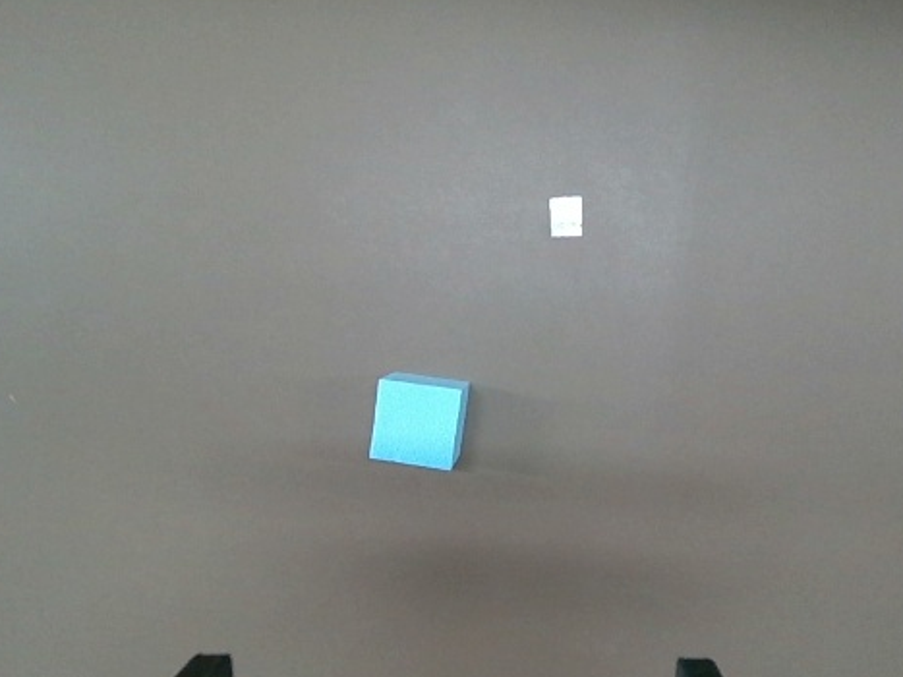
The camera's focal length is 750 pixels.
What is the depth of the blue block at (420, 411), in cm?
54.4
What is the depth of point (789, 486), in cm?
59.0
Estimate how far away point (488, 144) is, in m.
0.571
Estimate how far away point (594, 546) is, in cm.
60.4
